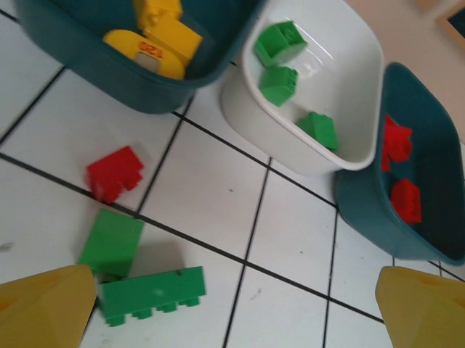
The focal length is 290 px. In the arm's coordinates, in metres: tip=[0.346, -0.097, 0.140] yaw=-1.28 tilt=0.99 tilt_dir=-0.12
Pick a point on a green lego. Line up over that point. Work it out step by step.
Green lego: at (110, 248)
Going straight down, the gripper lands at: (148, 288)
Offset right in the picture ≈ -0.023 m
Offset up in the picture ≈ 0.025 m
Picture right, in the arm's axes = (cos(yaw), sin(yaw)) = (cos(-1.28), sin(-1.28)) = (0.287, -0.958)
Picture up, in the arm's axes = (-sin(yaw), cos(yaw)) = (0.958, 0.287)
Move = offset right · picture right + offset up · picture up = -0.023 · (0.287, -0.958) + 0.025 · (0.958, 0.287) = (0.017, 0.029) m
Target = tip + move = (0.346, -0.097) + (0.017, 0.029) = (0.363, -0.068) m
Distance to move = √(0.017² + 0.029²) = 0.034 m
Lined up before the move (within 0.02 m)? 0.034 ≥ 0.02, so no
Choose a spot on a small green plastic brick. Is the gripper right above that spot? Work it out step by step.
Small green plastic brick: at (280, 43)
Going straight down, the gripper lands at: (148, 288)
Offset right in the picture ≈ 0.108 m
Offset up in the picture ≈ 0.246 m
Picture right, in the arm's axes = (cos(yaw), sin(yaw)) = (cos(-1.28), sin(-1.28)) = (0.287, -0.958)
Picture up, in the arm's axes = (-sin(yaw), cos(yaw)) = (0.958, 0.287)
Move = offset right · picture right + offset up · picture up = 0.108 · (0.287, -0.958) + 0.246 · (0.958, 0.287) = (0.267, -0.033) m
Target = tip + move = (0.346, -0.097) + (0.267, -0.033) = (0.613, -0.130) m
Distance to move = √(0.267² + (-0.033)²) = 0.269 m
Lined up (within 0.02 m)? 0.269 ≥ 0.02, so no
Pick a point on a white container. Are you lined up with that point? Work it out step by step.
White container: at (339, 67)
Going straight down, the gripper lands at: (148, 288)
Offset right in the picture ≈ 0.242 m
Offset up in the picture ≈ 0.300 m
Picture right, in the arm's axes = (cos(yaw), sin(yaw)) = (cos(-1.28), sin(-1.28)) = (0.287, -0.958)
Picture up, in the arm's axes = (-sin(yaw), cos(yaw)) = (0.958, 0.287)
Move = offset right · picture right + offset up · picture up = 0.242 · (0.287, -0.958) + 0.300 · (0.958, 0.287) = (0.357, -0.146) m
Target = tip + move = (0.346, -0.097) + (0.357, -0.146) = (0.703, -0.243) m
Distance to move = √(0.357² + (-0.146)²) = 0.386 m
Lined up (within 0.02 m)? 0.386 ≥ 0.02, so no
